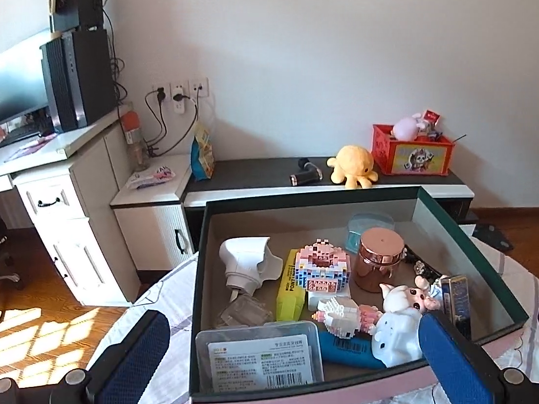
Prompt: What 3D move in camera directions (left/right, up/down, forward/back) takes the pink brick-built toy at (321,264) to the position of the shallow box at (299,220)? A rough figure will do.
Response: Left by 1 inch, up by 2 inches, forward by 4 inches

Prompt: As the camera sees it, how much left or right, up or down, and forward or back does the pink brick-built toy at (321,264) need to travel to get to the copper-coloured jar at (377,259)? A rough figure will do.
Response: Right by 2 inches, up by 0 inches, back by 0 inches

